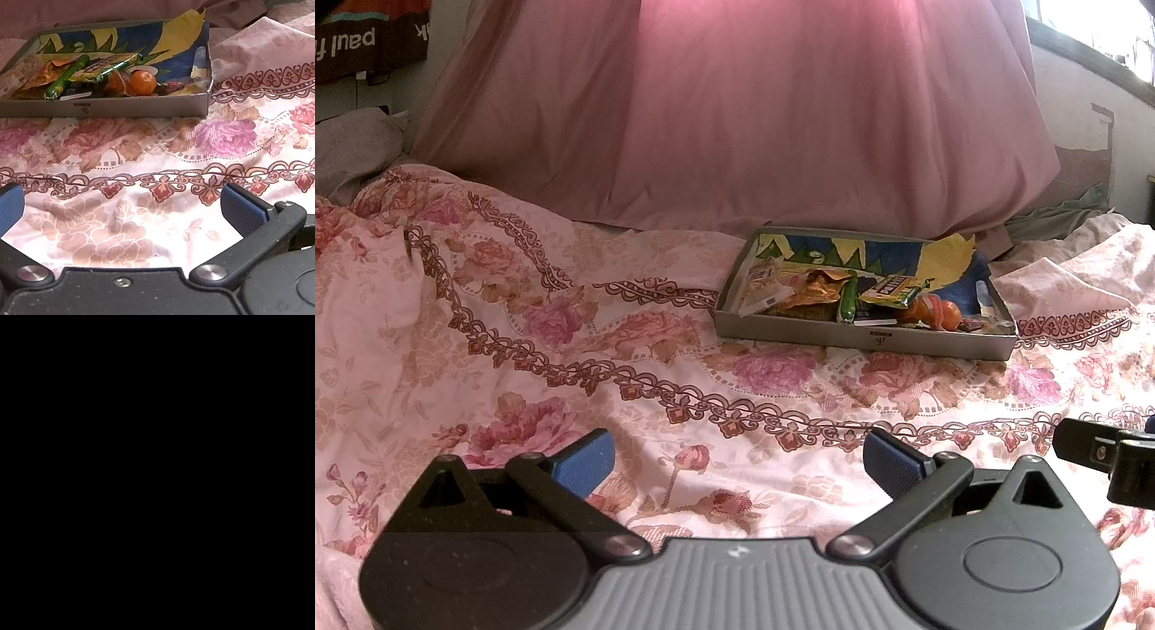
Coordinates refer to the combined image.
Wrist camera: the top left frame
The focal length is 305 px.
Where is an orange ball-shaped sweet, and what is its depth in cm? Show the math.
Pixel: (144, 83)
Edge pixels: (128, 82), (156, 83)
Span in the image = sqrt((156 - 128)**2 + (83 - 82)**2) = 28 px
Real span ~ 3.6 cm
Distance from the camera = focal length * real span / span in the image = 305 * 3.6 / 28 = 39.2 cm
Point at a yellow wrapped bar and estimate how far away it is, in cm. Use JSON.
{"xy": [107, 68], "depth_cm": 41.8}
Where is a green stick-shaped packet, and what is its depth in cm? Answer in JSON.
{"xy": [67, 77], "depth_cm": 43.3}
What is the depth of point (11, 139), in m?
0.400
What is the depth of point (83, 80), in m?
0.414
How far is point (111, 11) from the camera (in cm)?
70.1
